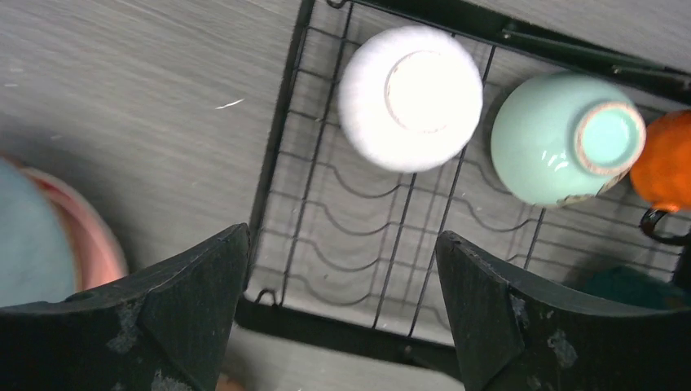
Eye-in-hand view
Question: With pixel x growing to the right, is the orange mug's x-coordinate larger or smaller than the gripper's in the camera image?
Answer: Larger.

Question: A person stands in front of the camera, facing it. Which of their hands, right or left, is farther from the orange mug?
Answer: Right.

